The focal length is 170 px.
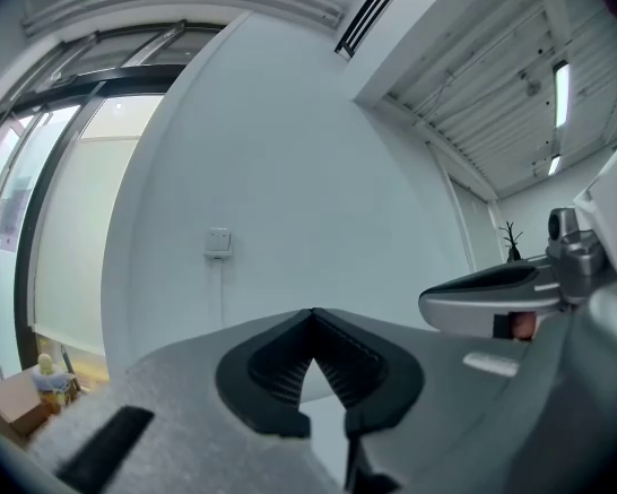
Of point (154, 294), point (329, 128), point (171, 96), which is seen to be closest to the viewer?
point (154, 294)

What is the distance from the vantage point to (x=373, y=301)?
26.93 inches

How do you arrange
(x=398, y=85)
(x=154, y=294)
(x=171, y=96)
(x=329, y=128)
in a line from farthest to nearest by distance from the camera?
(x=398, y=85) → (x=329, y=128) → (x=171, y=96) → (x=154, y=294)

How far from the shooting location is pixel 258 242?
55.4 cm

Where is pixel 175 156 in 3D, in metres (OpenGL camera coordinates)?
(-0.488, 0.319, -0.476)

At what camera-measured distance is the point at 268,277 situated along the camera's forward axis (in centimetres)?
54.5

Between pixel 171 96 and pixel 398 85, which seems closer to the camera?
pixel 171 96

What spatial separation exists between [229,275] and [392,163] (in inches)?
45.19

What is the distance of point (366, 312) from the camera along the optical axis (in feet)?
2.160

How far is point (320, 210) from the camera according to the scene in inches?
26.62

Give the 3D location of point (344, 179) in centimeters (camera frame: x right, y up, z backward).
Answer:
(17.3, 32.5, -77.0)

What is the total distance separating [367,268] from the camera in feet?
2.327

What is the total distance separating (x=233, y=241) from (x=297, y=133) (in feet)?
1.945

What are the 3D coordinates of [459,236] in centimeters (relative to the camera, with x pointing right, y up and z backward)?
(137.6, 6.1, -126.4)

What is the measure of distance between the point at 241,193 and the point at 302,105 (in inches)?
26.83

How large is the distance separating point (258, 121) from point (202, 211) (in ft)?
1.630

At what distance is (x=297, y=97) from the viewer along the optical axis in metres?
0.782

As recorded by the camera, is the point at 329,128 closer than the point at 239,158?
No

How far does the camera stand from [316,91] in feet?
2.867

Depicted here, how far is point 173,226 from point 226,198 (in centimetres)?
19.7

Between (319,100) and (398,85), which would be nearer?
(319,100)

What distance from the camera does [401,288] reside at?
2.524 feet

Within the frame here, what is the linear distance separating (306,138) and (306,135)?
2.5 centimetres
